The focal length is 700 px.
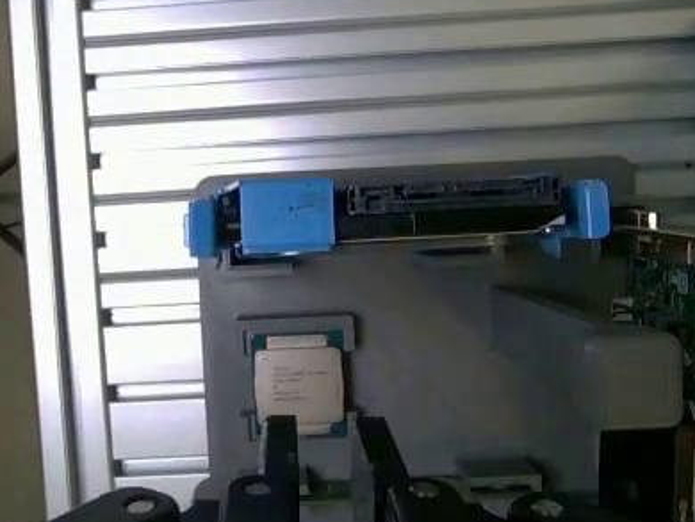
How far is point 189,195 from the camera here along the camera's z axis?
34.8 centimetres

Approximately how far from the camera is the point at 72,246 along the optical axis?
0.345 m

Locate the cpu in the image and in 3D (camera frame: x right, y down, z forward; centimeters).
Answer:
(296, 382), at (-2.5, 5.8, 33.6)

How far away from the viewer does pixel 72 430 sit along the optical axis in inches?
13.94

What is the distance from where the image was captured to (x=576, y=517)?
4.22 inches

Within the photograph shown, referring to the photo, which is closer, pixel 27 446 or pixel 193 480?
pixel 193 480

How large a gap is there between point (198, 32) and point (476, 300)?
0.192 metres

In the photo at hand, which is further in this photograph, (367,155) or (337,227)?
(367,155)

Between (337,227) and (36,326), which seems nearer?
(337,227)

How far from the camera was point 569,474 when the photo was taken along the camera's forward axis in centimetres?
36.2

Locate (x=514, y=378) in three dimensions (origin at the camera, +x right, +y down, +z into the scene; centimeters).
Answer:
(8.1, 5.8, 35.9)

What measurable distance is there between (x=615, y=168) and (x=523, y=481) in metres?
0.160

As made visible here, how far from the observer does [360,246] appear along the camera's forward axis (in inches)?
7.97

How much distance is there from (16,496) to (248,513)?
1.267m

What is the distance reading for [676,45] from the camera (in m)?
0.362

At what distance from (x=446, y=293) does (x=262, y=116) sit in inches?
4.99

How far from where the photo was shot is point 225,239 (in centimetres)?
19.5

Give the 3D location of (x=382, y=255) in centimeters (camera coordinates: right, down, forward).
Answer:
(1.6, -0.3, 35.0)
